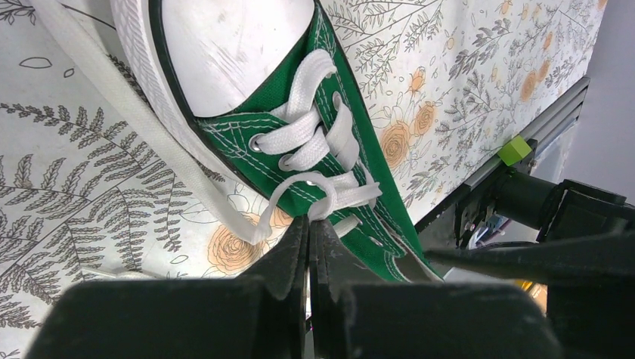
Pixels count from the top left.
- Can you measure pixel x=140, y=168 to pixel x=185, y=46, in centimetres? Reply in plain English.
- The 3D distance between pixel x=140, y=168 and pixel x=185, y=46 comes to 6.9 centimetres.
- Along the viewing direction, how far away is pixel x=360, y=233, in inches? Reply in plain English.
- Along the camera's viewing axis, pixel x=360, y=233 is 6.9 inches out.
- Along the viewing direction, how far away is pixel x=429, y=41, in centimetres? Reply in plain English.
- In this image, the depth of pixel x=429, y=41 is roughly 25.0 centimetres.
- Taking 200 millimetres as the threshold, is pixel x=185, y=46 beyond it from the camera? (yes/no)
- no
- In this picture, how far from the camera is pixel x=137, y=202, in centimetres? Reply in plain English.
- The estimated depth of pixel x=137, y=202 from the camera is 15.4 centimetres.
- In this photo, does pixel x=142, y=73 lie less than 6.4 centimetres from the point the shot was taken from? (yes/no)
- no
